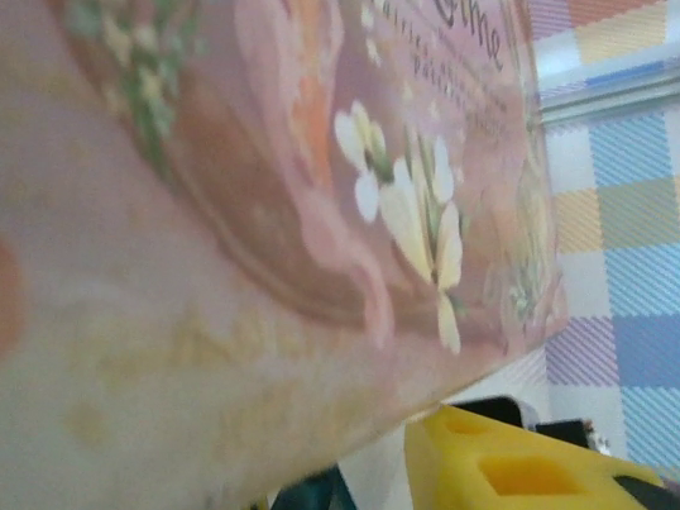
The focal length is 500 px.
Q1. In this picture, how far from the camera is point (606, 406)? Use cm.
A1. 64.9 centimetres

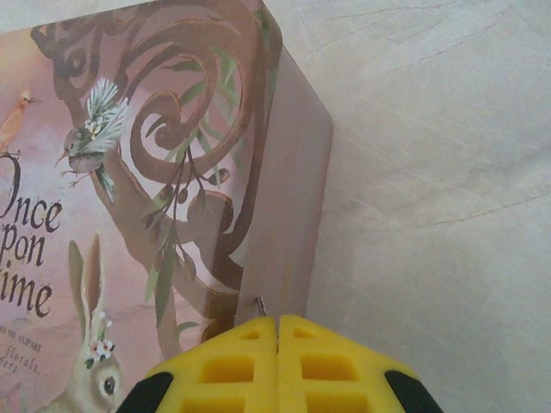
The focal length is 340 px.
Q2. In this picture, how far from the camera is point (102, 180)? Use cm.
A2. 10.7 centimetres

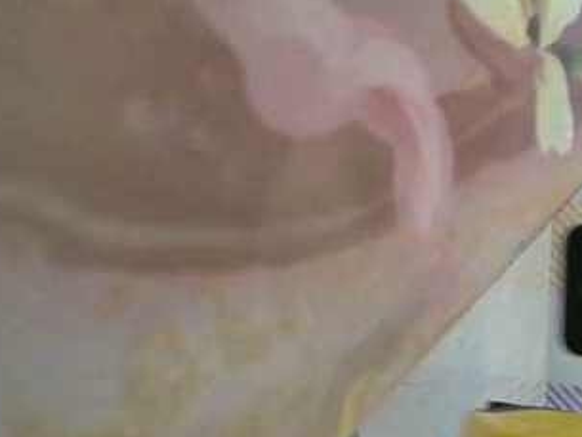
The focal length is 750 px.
Q3. In this picture, how far from the camera is point (44, 302)? Use cm.
A3. 4.2 centimetres

